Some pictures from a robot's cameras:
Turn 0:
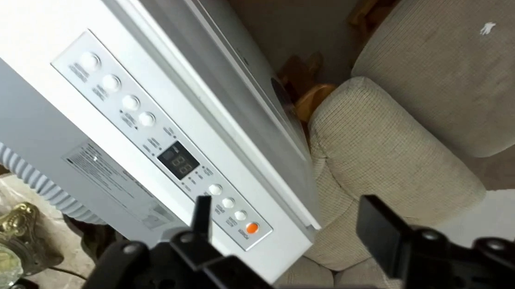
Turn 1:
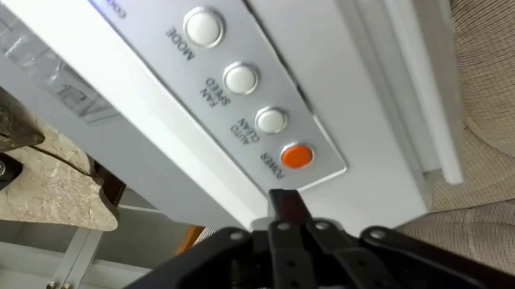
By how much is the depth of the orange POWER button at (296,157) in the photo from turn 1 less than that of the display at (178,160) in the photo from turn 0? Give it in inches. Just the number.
7.7
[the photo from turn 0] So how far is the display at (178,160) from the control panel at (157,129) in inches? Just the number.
1.7
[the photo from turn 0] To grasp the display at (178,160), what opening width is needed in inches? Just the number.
1.5
